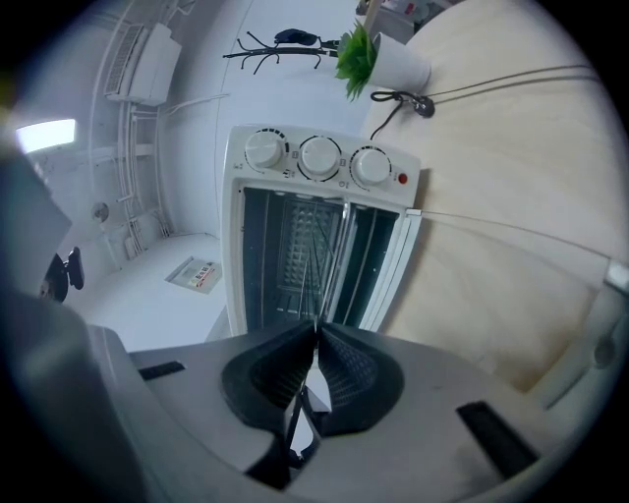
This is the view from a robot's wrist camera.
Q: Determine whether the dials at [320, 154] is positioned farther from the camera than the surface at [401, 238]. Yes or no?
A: No.
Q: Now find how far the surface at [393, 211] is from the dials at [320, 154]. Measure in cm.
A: Approximately 12.0cm.
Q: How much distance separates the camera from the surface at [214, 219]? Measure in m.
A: That's 1.797m.
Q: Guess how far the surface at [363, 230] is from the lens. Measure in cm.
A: I'd say 25.3cm.
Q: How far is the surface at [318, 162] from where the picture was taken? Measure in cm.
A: It's roughly 14.2cm from the lens.
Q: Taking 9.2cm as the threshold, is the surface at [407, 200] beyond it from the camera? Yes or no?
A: Yes.
